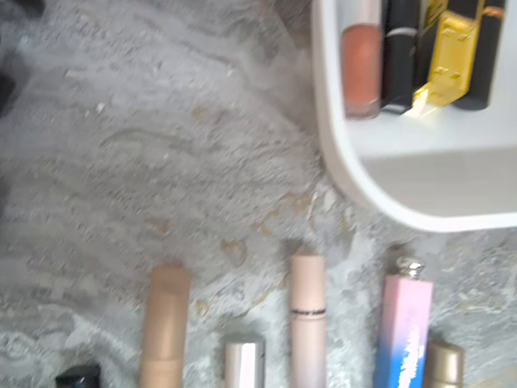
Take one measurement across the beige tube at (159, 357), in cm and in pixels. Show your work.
Physical span ≈ 2.0 cm
Edges: (141, 356), (182, 360)
Span in pixels = √((182 - 141)² + (360 - 356)²) = 41 px
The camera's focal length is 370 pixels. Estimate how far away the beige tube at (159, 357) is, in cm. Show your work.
Depth = focal length · physical span / span in pixels = 370 · 2.0 / 41 = 18.0 cm
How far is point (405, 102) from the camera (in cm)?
19.9
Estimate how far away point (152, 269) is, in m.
0.196
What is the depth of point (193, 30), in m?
0.206
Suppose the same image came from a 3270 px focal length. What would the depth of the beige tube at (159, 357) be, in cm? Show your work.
Depth = focal length · physical span / span in pixels = 3270 · 2.0 / 41 = 159.5 cm
